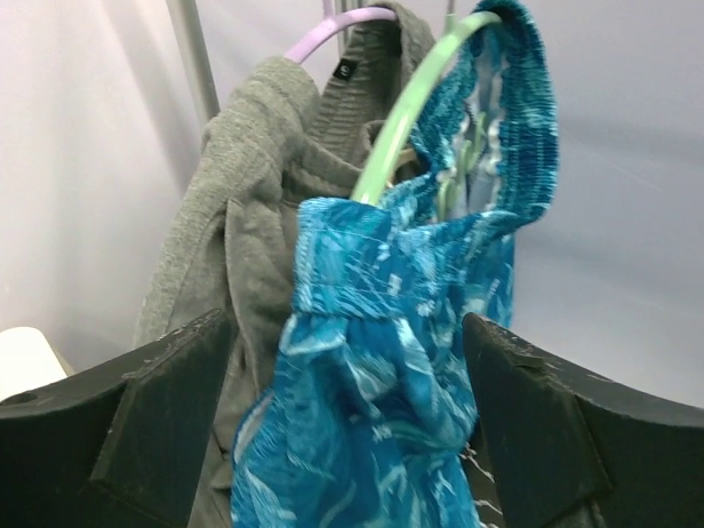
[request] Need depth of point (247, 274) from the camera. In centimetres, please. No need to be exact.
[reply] 21
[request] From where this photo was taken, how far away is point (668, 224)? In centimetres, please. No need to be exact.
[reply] 46
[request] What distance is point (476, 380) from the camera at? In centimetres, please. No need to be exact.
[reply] 13
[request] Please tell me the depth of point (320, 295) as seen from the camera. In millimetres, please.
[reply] 151
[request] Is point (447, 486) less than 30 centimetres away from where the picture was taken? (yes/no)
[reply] no
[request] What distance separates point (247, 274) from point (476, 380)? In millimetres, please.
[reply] 117
